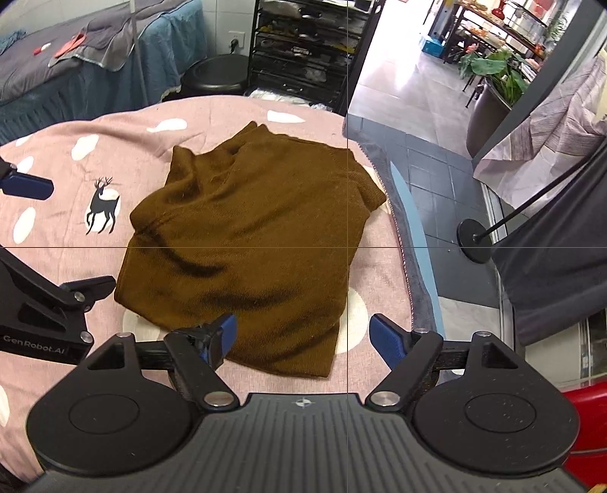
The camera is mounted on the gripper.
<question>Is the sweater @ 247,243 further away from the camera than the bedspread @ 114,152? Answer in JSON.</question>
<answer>{"result": false}</answer>
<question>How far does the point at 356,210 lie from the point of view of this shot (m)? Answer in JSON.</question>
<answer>{"result_m": 0.261}</answer>
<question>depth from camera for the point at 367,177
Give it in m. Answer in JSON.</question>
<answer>{"result_m": 0.331}</answer>
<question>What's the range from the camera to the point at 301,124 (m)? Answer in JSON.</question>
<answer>{"result_m": 0.403}</answer>
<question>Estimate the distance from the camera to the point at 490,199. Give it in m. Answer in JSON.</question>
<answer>{"result_m": 1.432}</answer>
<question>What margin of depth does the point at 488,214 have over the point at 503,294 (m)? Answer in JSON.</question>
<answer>{"result_m": 0.269}</answer>
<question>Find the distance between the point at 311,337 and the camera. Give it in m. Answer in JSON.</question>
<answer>{"result_m": 0.232}</answer>
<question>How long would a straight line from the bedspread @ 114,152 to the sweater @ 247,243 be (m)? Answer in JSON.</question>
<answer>{"result_m": 0.334}</answer>
